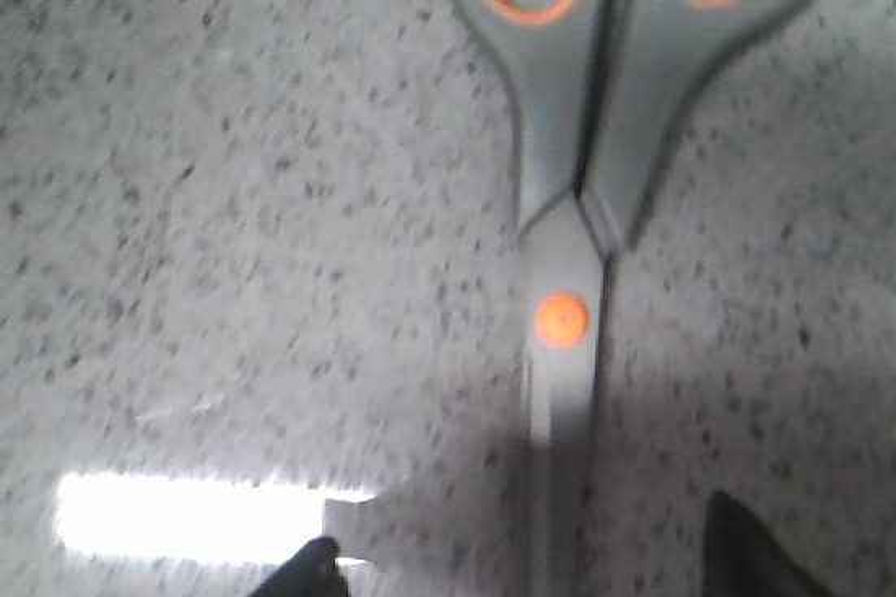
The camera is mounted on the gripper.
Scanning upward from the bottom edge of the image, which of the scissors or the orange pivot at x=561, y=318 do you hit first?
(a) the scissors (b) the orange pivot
(b) the orange pivot
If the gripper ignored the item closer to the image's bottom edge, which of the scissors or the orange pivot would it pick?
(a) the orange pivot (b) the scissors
(b) the scissors
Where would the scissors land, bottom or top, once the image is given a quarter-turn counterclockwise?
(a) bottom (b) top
(b) top
